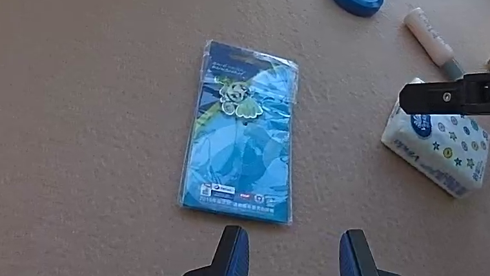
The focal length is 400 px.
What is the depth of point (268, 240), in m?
0.200
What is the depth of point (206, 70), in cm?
22.9
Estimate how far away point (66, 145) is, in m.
0.180
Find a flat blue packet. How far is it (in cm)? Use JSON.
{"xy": [244, 132], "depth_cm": 21.9}
